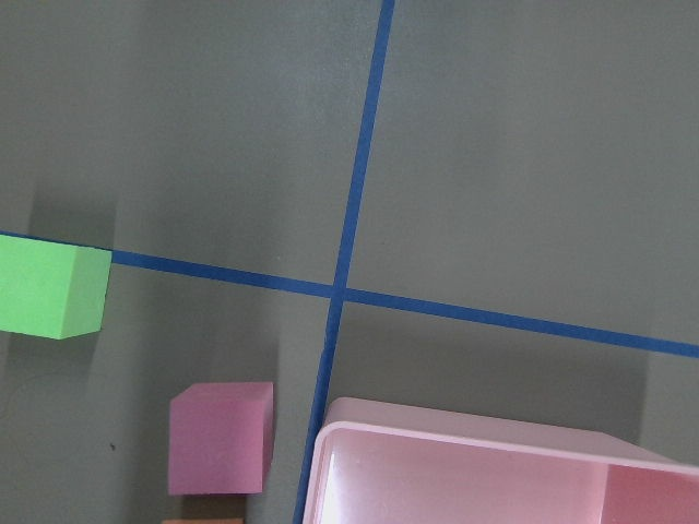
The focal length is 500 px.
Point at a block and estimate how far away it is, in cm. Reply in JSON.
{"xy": [51, 283], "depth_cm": 32.1}
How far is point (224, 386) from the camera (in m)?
0.369
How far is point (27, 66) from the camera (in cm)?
38.3
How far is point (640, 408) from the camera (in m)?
0.403
